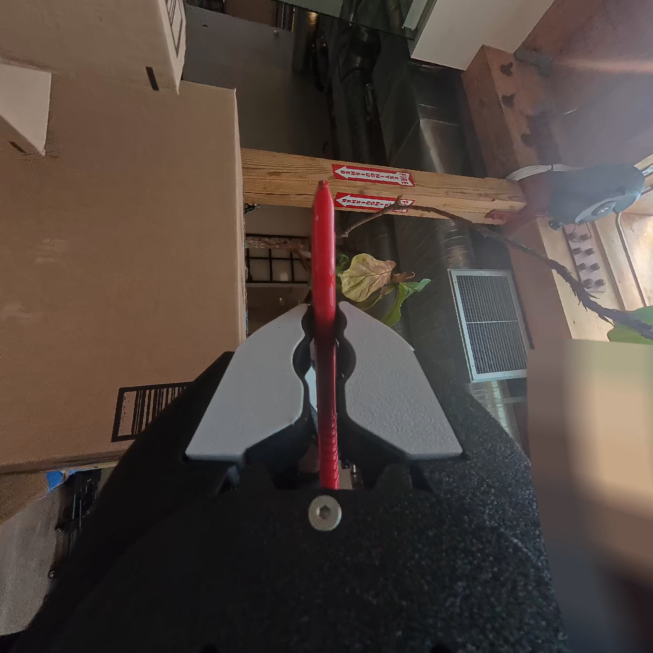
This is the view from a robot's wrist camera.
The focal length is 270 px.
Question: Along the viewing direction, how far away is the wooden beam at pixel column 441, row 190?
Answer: Estimated at 151.9 centimeters.

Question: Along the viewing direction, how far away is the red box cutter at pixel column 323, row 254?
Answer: Estimated at 10.7 centimeters.

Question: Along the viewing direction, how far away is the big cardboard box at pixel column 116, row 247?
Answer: Estimated at 25.5 centimeters.

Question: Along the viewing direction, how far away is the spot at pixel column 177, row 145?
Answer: Estimated at 32.1 centimeters.

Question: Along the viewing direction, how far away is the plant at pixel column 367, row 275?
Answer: Estimated at 114.1 centimeters.

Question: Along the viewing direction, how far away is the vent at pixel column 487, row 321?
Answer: Estimated at 162.6 centimeters.

